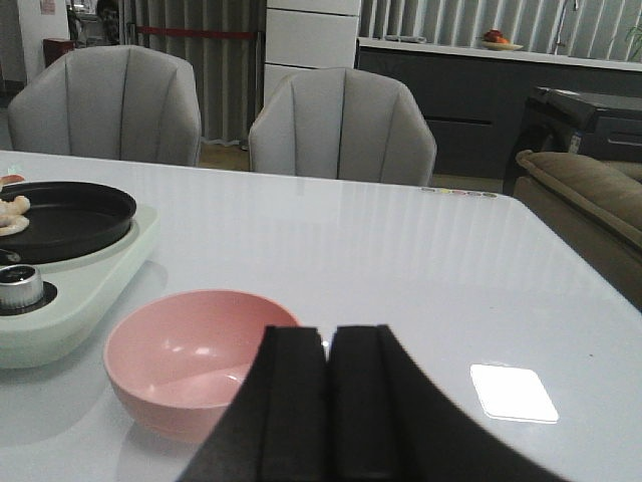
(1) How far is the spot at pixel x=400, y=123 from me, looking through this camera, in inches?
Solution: 50.9 in
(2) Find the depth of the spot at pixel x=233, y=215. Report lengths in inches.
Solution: 28.2 in
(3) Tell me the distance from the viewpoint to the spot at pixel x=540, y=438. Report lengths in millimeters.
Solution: 366 mm
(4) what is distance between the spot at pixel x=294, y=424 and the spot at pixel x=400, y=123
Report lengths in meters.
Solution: 1.271 m
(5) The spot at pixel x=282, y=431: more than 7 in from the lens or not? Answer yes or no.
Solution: No
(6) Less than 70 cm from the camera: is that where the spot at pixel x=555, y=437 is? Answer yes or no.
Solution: Yes
